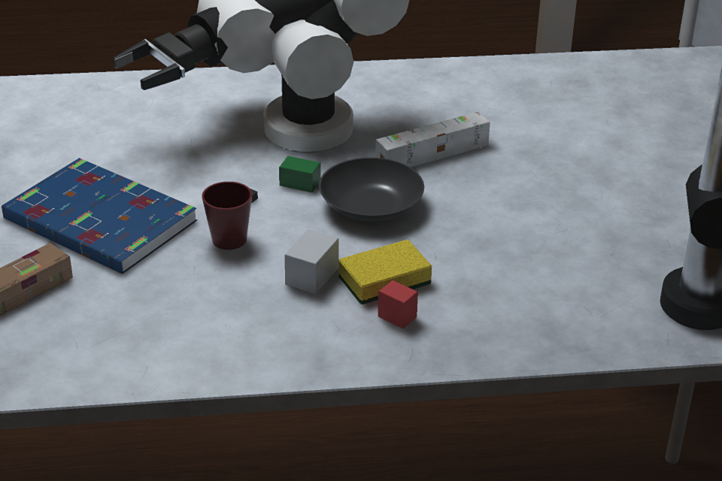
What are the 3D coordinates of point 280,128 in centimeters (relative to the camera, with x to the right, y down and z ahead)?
(-12.5, -17.5, 212.1)

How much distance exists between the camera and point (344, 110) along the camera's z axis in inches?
85.44

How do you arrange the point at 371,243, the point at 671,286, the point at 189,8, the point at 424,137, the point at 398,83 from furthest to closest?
the point at 189,8
the point at 398,83
the point at 424,137
the point at 371,243
the point at 671,286

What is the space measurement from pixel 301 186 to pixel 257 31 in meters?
0.251

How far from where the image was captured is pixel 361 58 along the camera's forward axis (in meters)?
4.252

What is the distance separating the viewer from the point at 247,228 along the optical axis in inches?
75.38

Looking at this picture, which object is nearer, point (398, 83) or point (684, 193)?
point (684, 193)

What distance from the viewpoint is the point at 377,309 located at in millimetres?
1813

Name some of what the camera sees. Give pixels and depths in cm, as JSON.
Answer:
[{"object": "block", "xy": [299, 173], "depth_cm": 202.6}, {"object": "cup", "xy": [228, 213], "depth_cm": 187.0}]

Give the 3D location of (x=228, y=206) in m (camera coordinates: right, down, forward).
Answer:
(-0.190, -0.049, 1.936)

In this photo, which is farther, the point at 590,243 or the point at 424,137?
the point at 424,137

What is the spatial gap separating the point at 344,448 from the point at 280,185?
3.138 feet

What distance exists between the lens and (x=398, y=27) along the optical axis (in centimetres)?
442.7

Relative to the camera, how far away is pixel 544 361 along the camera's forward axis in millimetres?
1731

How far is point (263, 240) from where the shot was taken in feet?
6.353

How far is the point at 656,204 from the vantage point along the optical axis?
6.641 ft

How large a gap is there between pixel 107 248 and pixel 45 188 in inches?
7.39

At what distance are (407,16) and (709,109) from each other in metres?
2.333
